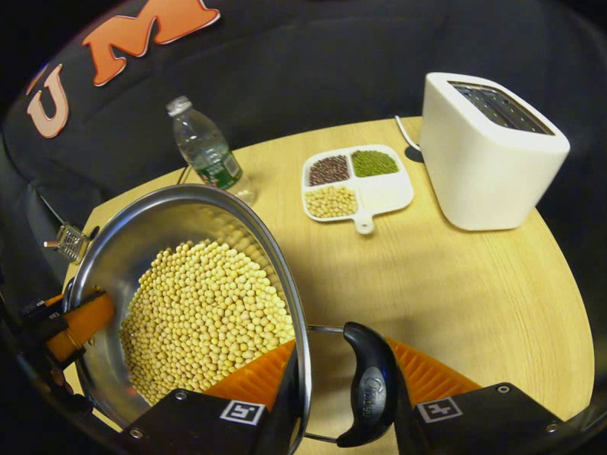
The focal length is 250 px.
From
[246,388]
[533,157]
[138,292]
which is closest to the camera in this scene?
[246,388]

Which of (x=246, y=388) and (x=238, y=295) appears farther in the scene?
(x=238, y=295)

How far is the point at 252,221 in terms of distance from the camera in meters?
0.152

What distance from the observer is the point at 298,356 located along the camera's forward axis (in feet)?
0.336

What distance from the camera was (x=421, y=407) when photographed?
55mm

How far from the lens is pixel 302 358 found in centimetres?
10.0

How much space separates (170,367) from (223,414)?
0.155 meters

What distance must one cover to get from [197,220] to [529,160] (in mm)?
325

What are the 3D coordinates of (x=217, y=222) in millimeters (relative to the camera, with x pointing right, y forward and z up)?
(-72, 202, 6)

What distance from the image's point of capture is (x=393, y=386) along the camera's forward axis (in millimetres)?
84

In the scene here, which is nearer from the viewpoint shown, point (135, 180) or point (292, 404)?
point (292, 404)

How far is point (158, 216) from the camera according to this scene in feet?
0.689

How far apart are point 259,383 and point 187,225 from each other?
0.176 meters

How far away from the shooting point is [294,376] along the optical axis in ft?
0.311

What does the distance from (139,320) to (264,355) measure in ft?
0.579

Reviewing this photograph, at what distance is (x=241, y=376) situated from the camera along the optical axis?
3.63 inches

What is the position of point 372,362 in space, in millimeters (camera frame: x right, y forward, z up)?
(31, 97, -70)

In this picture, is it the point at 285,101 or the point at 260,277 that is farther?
the point at 285,101

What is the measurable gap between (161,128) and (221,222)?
587 mm

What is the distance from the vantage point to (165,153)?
0.626m

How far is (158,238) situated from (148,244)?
0.048 feet

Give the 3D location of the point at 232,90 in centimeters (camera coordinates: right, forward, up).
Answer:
(-18.8, 53.5, 39.7)

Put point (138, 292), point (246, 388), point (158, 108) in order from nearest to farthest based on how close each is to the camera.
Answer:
point (246, 388) < point (138, 292) < point (158, 108)
